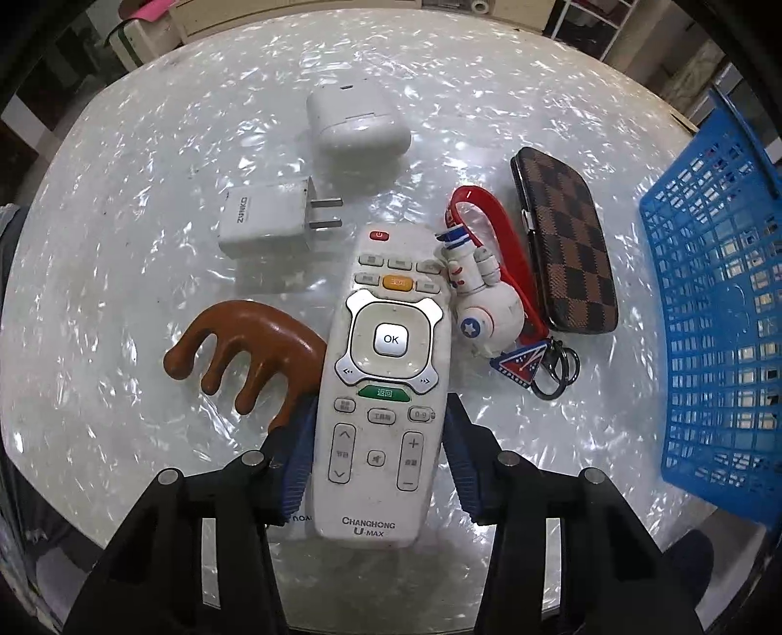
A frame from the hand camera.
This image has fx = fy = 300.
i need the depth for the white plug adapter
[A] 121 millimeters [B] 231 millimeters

[A] 121 millimeters

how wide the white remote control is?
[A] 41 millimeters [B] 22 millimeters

[A] 41 millimeters

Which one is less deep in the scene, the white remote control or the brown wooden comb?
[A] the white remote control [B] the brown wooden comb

[A] the white remote control

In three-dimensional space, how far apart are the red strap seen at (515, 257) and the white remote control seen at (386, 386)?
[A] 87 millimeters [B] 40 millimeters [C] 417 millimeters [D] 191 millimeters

[A] 87 millimeters

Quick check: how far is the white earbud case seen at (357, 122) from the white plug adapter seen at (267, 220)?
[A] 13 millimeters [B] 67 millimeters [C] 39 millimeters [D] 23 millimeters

[B] 67 millimeters

